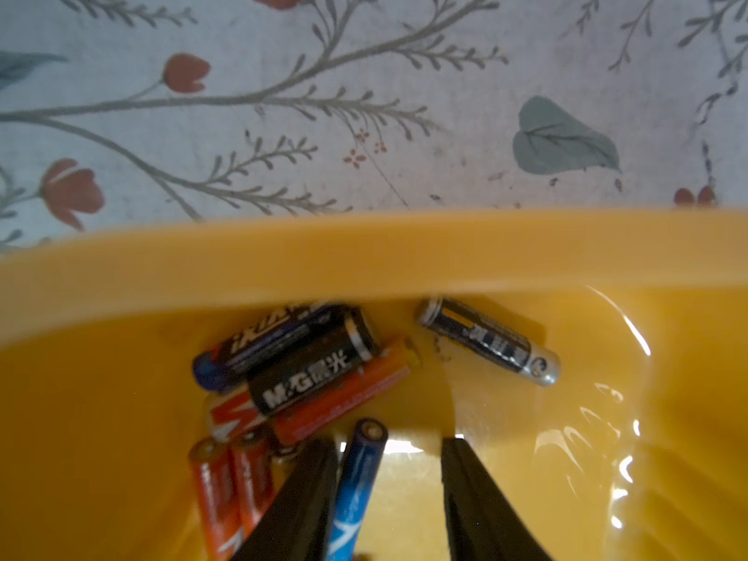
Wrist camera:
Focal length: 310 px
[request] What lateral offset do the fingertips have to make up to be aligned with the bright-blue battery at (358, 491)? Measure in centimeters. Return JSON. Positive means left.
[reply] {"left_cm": 1.1}
